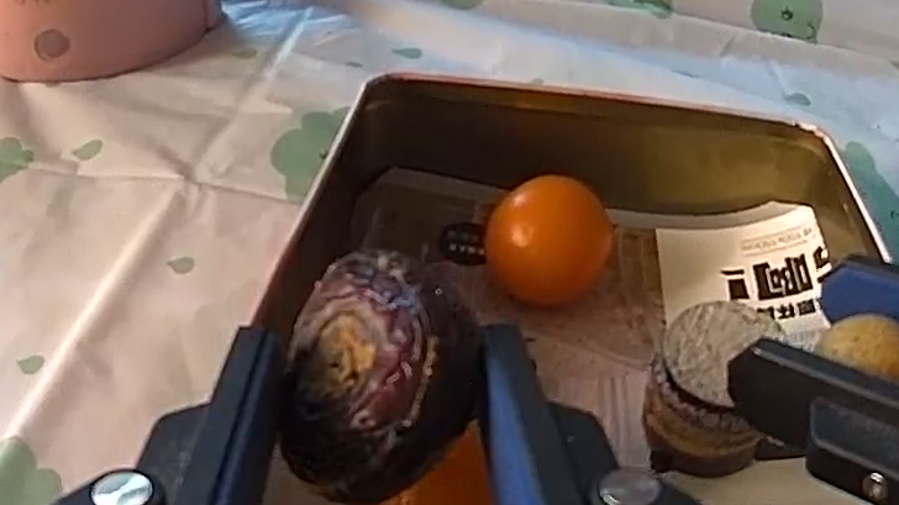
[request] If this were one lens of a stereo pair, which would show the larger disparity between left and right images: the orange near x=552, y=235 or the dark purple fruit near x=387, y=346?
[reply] the dark purple fruit
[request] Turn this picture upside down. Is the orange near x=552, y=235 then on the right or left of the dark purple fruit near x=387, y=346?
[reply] left
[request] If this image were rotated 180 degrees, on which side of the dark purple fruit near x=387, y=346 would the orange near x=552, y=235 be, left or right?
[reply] left
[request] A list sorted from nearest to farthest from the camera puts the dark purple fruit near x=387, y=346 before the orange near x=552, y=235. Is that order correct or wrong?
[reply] correct
